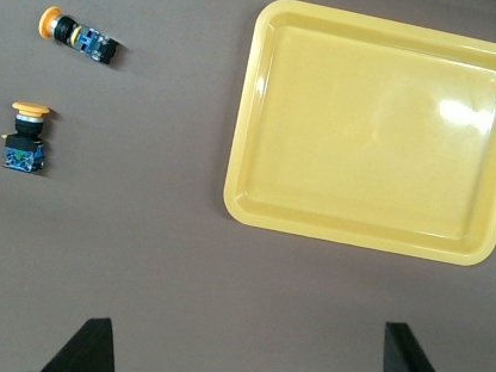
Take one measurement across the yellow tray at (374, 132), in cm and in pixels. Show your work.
Actual size ≈ 26.6 cm
Edge pixels: (356, 245), (401, 23)
Apparent size = √((401 - 356)² + (245 - 23)²) = 227 px
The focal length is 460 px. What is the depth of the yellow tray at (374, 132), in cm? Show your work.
Depth = focal length · actual size / apparent size = 460 · 26.6 / 227 = 53.9 cm
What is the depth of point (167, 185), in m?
0.565
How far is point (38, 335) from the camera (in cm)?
57.8
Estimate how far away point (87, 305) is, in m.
0.576
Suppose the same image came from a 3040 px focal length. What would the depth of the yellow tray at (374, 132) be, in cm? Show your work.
Depth = focal length · actual size / apparent size = 3040 · 26.6 / 227 = 356.2 cm
